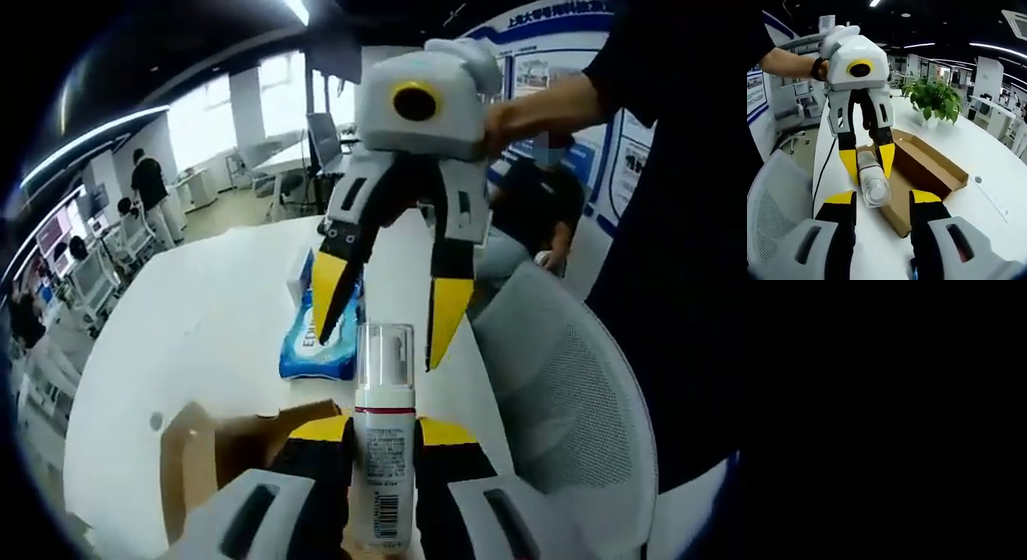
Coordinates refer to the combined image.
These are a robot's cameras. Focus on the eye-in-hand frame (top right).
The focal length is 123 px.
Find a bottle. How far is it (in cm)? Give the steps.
Position in the image: (872, 181)
Edges: (859, 181), (885, 175)
Size in the image = √((885 - 859)² + (181 - 175)²) = 27 px
Real size ≈ 2.8 cm
Distance from the camera = focal length · real size / size in the image = 123 · 2.8 / 27 = 12.8 cm
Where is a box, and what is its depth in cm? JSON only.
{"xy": [928, 175], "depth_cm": 32.3}
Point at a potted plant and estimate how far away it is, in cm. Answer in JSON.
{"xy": [934, 102], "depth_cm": 58.6}
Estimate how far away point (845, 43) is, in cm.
10.2
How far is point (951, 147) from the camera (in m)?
0.56
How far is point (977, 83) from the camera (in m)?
3.77
